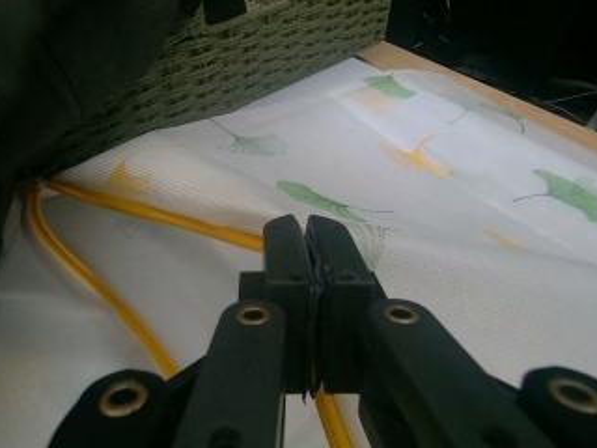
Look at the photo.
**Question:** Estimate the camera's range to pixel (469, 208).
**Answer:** around 0.289 metres

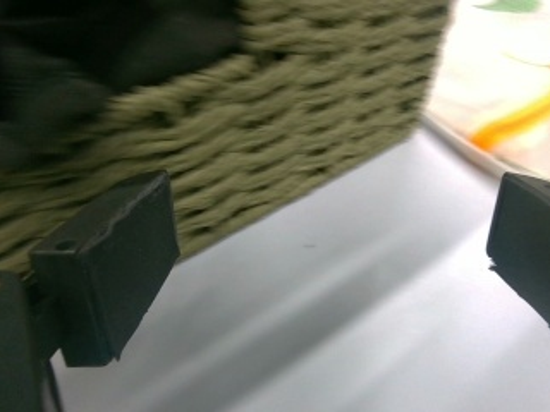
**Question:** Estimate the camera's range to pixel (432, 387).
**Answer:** around 0.119 metres

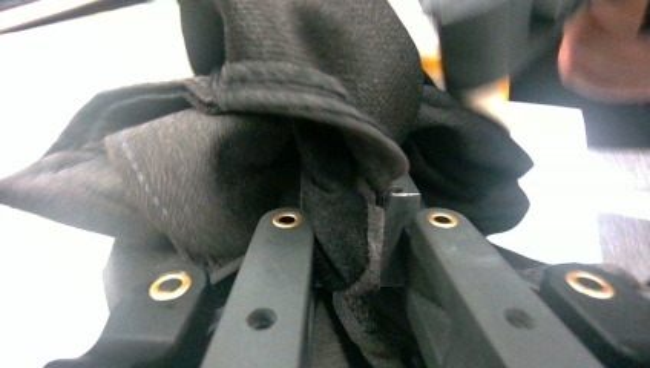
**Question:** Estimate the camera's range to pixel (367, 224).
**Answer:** around 0.087 metres

